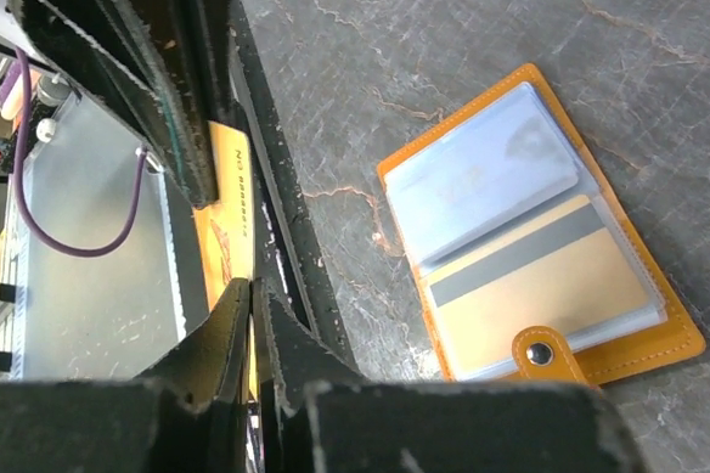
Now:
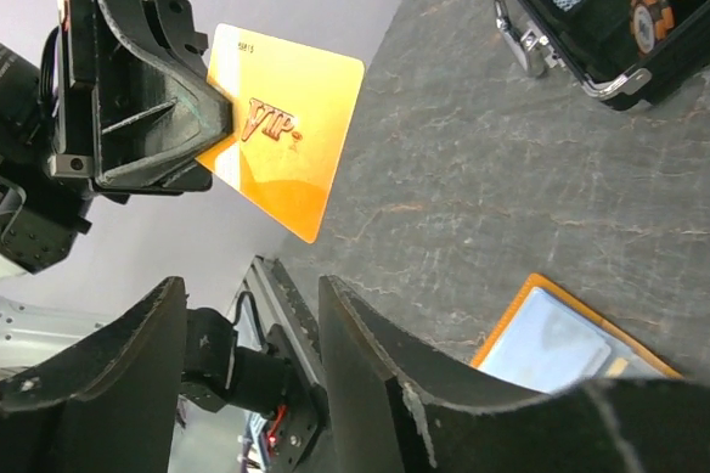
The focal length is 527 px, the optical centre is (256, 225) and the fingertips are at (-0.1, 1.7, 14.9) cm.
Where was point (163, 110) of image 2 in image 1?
out of view
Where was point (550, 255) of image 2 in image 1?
[557, 47]
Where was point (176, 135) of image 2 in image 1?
out of view
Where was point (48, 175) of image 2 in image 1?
out of view
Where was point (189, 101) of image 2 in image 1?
out of view
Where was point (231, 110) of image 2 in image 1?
out of view
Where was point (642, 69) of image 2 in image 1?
out of view
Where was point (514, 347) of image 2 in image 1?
[474, 140]
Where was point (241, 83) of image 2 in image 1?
out of view
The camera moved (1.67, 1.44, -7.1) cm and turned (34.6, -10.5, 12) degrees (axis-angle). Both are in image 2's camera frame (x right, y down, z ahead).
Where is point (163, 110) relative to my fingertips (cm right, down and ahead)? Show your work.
Match in image 1: out of view, so can't triangulate
Depth by eye ~ 21.9 cm
Right of the camera = (x - centre x) * depth / focal length = (163 - 256) * 21.9 / 527 = -3.9 cm
Down from the camera = (y - centre y) * depth / focal length = (110 - 225) * 21.9 / 527 = -4.8 cm
Offset = (right, down, depth) - fingertips = (-3.9, -4.8, 21.9) - (-0.1, 1.7, 14.9) = (-3.8, -6.5, 7.0) cm
Would the fingertips close on that exact spot? no
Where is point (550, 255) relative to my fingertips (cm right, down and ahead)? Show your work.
Match in image 1: (557, 47)
Lens distortion: small
Corrected for the turn = (557, 47) rotated by (-34.6, 10.5, -12) degrees = (666, 297)
Shift in x = 666 - 550 = 116 px
Pixels from centre = 666 - 256 = 410 px
Depth = (focal length * move right - pixels from centre * move ahead) / shift = (527 * 1.67 - 410 * (-7.1)) / 116 = (880.09 - (-2911)) / 116 = 3791.09 / 116 = 32.7 cm
Right of the camera ~ 18.4 cm
Down from the camera ~ 1.9 cm
Offset = (right, down, depth) - fingertips = (18.4, 1.9, 32.7) - (-0.1, 1.7, 14.9) = (18.5, 0.2, 17.8) cm
Would the fingertips close on that exact spot? no
